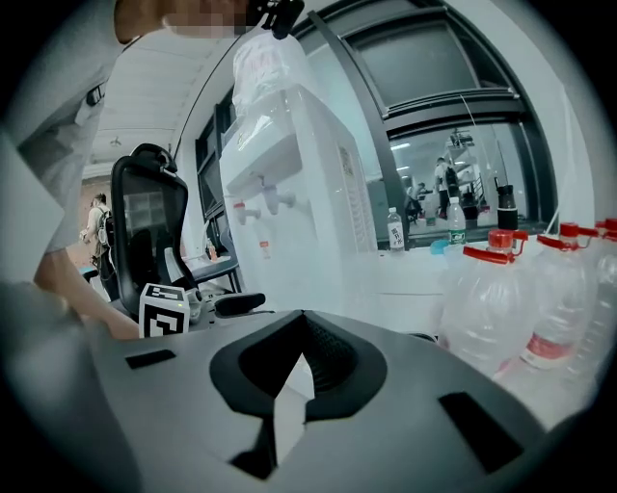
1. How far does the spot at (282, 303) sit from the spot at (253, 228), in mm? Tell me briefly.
The real-world distance between the spot at (253, 228) and the spot at (282, 303) is approximately 203 mm.
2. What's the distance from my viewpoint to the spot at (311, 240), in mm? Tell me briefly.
The distance from the camera to the spot at (311, 240) is 251 mm.
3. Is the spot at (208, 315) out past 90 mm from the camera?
Yes
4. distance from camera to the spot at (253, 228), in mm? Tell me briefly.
Looking through the camera, the spot at (253, 228) is about 354 mm away.
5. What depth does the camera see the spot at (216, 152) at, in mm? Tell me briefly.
The camera sees the spot at (216, 152) at a depth of 1540 mm.
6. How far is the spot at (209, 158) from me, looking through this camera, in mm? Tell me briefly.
The spot at (209, 158) lies at roughly 1696 mm from the camera.
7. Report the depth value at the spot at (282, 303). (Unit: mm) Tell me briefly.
Measured from the camera, the spot at (282, 303) is 342 mm away.
